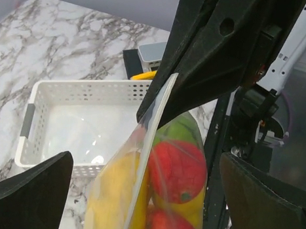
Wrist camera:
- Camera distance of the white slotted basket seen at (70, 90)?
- around 604 millimeters
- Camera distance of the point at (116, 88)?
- around 606 millimeters
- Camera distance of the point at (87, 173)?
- around 512 millimeters
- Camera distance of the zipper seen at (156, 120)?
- around 158 millimeters
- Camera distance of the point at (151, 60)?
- around 689 millimeters
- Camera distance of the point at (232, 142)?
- around 607 millimeters
